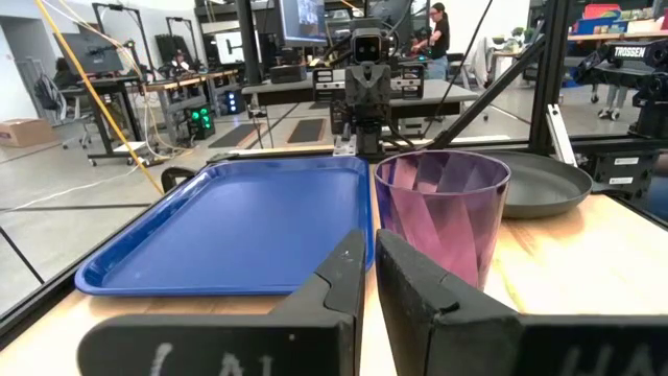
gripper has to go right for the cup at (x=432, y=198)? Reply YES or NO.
YES
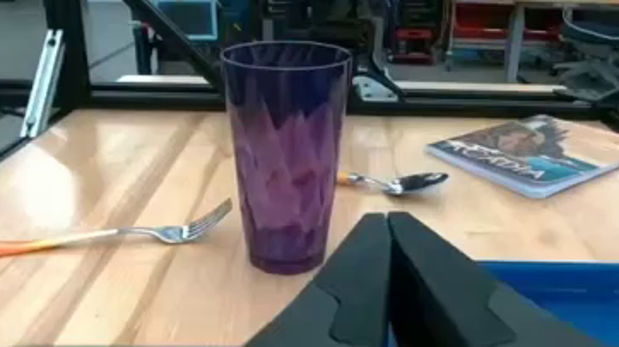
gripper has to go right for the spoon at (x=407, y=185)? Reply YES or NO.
YES
